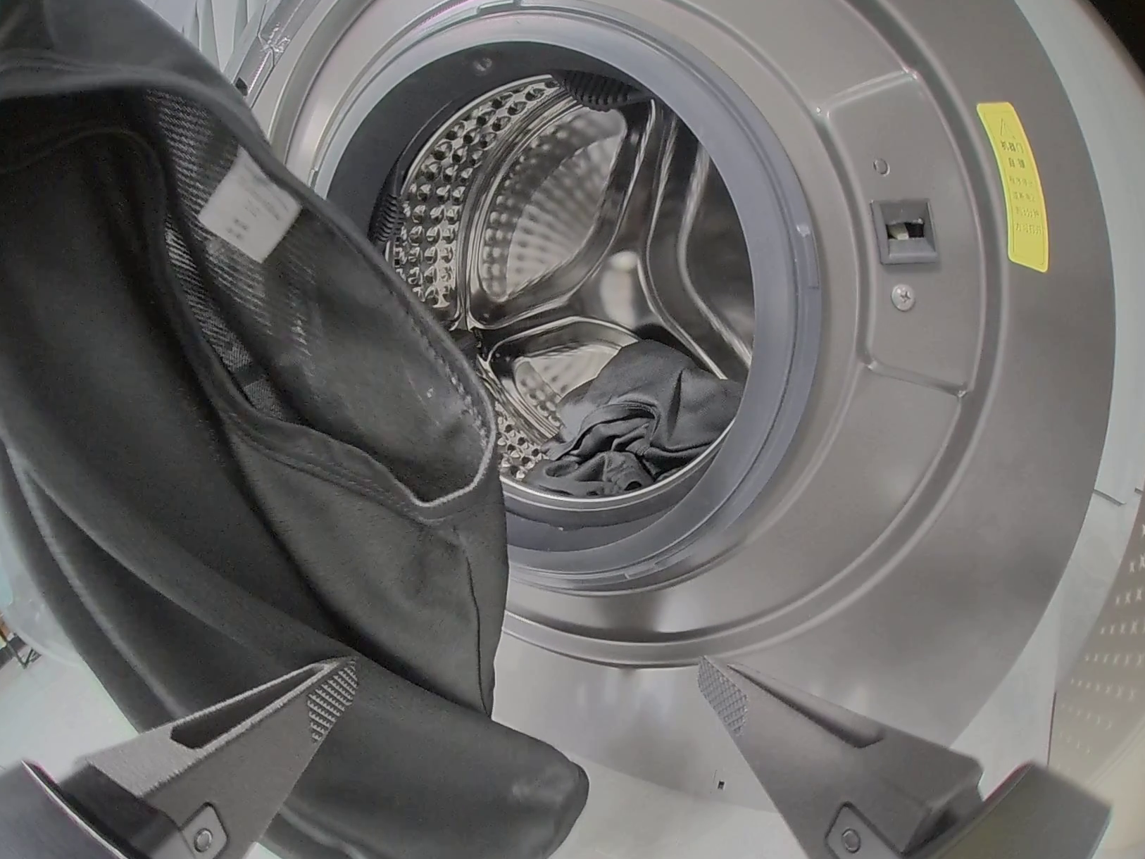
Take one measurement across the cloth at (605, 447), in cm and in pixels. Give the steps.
Real size ≈ 16.2 cm
Edge pixels: (554, 492), (699, 368)
Apparent size = √((699 − 554)² + (492 − 368)²) = 191 px
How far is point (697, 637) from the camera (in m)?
0.19
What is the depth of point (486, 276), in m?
0.49
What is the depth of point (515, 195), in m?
0.41
